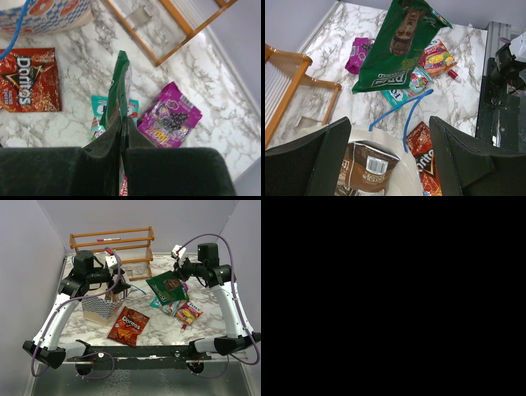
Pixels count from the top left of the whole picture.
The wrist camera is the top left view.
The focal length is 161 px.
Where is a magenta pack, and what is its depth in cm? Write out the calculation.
Position in the image: (171, 116)
Opposite edges: (151, 102), (188, 134)
Size in the image = √((188 − 151)² + (134 − 102)²) = 49 px
Physical size ≈ 13.4 cm
Distance from the camera = focal length × physical size ÷ size in the image = 161 × 13.4 ÷ 49 = 44.0 cm
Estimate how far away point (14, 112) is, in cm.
40.5
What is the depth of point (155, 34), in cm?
52.2
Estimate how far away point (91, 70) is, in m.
0.471
